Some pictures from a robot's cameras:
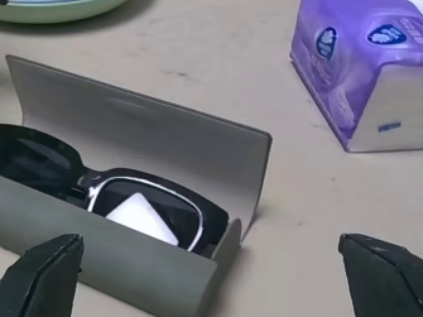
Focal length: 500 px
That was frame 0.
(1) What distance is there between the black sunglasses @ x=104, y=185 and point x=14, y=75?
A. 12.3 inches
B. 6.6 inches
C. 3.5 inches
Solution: C
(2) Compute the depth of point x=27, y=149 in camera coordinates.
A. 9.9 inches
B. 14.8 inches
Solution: A
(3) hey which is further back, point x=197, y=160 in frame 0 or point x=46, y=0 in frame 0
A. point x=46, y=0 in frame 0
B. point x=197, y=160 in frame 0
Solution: A
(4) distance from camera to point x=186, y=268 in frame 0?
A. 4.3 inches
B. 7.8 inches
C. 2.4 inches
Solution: B
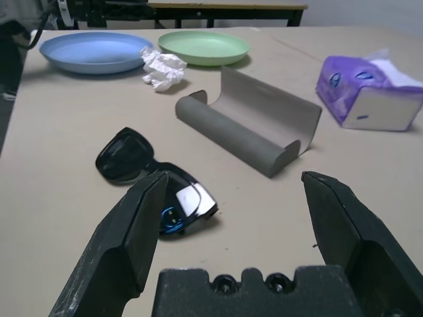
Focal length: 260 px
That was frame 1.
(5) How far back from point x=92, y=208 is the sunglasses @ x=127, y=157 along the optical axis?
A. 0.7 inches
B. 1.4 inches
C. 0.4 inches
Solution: B
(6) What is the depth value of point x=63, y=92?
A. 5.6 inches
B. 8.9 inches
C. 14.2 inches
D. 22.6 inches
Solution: C
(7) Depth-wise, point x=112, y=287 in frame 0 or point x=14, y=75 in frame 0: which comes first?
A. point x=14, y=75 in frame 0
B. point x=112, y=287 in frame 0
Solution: B
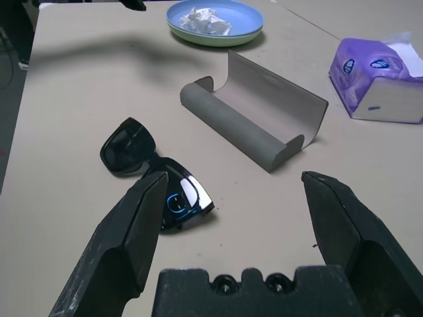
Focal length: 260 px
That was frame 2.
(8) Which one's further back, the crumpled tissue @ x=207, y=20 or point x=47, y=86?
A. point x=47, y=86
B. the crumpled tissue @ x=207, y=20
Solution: B
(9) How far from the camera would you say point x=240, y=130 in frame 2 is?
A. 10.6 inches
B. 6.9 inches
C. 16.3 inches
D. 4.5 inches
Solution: A
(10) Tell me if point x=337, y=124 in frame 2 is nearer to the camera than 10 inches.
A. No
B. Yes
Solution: A
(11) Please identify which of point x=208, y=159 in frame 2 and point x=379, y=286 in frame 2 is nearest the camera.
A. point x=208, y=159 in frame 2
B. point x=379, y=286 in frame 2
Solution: B
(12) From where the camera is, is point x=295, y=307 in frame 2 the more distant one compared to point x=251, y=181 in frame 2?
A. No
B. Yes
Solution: A
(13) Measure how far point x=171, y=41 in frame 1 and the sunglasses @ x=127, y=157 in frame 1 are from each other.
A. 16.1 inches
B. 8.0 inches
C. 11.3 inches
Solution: A
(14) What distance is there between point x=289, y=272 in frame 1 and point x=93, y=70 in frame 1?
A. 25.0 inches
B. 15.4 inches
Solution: B
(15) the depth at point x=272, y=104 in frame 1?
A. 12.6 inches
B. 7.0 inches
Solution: A
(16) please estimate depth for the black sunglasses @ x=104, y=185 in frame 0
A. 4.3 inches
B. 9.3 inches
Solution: B
